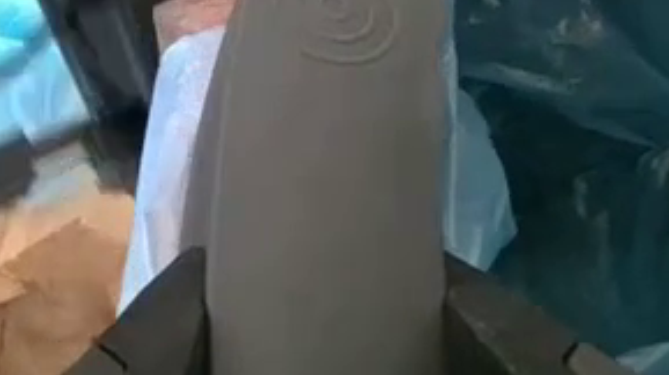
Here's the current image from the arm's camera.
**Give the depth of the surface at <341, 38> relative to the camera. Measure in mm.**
100

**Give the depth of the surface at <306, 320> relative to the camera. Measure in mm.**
85

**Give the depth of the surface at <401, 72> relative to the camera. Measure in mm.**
101

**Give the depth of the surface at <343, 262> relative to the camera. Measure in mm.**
90

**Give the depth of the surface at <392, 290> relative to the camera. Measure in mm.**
89

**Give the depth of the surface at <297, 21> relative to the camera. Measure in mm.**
100

